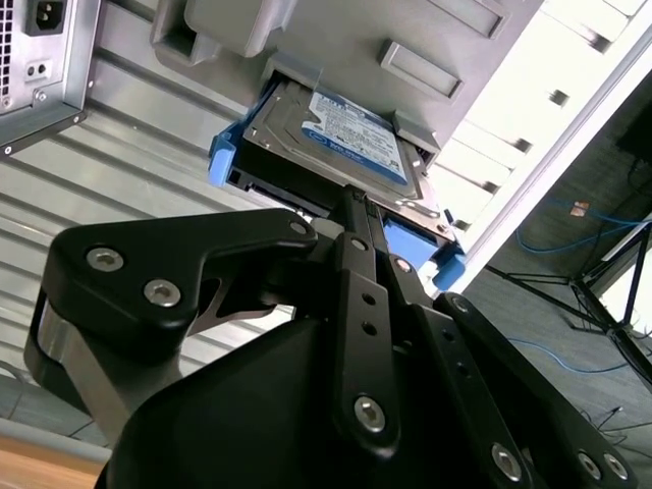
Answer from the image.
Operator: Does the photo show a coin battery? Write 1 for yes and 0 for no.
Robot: 0
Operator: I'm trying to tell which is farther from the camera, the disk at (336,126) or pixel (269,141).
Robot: The disk at (336,126).
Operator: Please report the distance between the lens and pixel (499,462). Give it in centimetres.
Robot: 6.5 centimeters.
